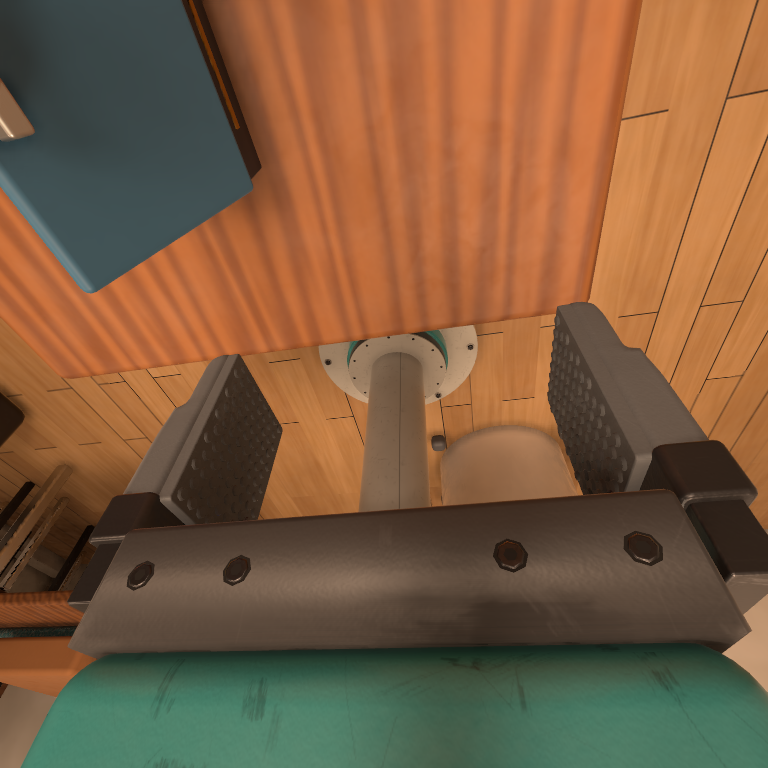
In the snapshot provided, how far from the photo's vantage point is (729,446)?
5.597 ft

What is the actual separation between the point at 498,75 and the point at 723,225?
119.5 centimetres

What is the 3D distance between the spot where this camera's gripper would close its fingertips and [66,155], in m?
0.173

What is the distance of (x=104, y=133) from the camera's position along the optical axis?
0.597ft

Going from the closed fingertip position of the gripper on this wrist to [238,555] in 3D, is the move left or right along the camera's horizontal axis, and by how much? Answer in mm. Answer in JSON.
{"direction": "left", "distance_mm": 29}

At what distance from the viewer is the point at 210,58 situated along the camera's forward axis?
24.5cm

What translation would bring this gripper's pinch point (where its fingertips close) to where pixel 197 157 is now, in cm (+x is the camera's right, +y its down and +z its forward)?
(-11.0, -12.6, 9.5)

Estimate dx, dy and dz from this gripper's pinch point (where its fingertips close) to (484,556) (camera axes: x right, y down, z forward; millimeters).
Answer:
(10, 28, -72)

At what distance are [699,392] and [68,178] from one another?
1.875 m

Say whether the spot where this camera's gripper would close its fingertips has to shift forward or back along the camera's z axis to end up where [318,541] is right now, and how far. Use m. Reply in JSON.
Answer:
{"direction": "back", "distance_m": 0.065}

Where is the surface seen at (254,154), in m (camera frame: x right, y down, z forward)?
(-0.095, -0.169, 0.295)

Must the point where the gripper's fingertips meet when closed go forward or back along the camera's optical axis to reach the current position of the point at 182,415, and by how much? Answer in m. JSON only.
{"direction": "back", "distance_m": 0.023}

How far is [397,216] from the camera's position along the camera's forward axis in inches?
12.95

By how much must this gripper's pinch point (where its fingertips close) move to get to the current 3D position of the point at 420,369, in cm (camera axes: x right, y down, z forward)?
(10.8, -4.3, 111.1)

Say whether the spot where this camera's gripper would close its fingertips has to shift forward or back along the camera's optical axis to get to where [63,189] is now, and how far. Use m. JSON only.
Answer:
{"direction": "forward", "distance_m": 0.039}

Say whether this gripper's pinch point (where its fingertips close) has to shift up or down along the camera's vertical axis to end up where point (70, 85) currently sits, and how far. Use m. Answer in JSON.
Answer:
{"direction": "up", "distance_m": 0.123}

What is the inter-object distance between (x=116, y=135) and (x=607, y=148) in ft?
1.020

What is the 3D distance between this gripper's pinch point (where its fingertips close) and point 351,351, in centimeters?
116.6

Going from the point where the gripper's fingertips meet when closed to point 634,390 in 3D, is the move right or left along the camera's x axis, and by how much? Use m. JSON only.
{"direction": "right", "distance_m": 0.047}

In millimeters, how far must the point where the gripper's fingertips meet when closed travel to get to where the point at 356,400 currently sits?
1470
